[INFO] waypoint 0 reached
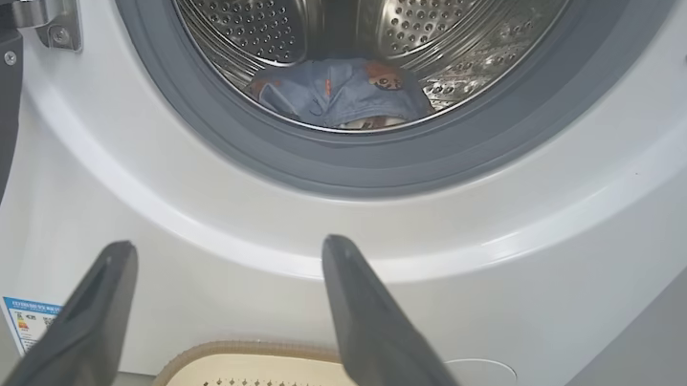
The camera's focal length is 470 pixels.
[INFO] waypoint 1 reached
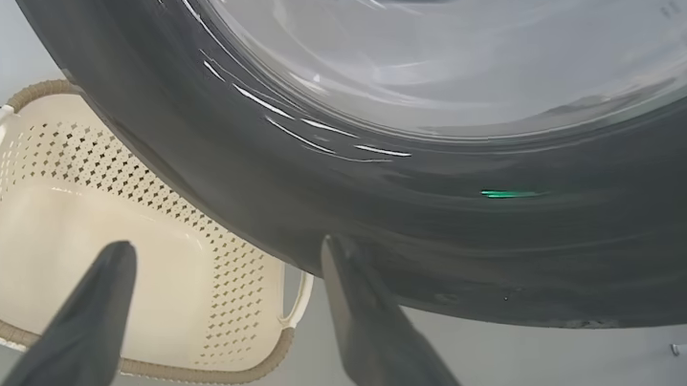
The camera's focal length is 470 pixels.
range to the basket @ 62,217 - 43.1 cm.
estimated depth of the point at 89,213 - 45.1 cm.
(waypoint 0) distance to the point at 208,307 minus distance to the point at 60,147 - 12.0 cm.
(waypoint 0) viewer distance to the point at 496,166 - 36.1 cm.
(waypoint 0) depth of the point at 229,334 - 43.2 cm.
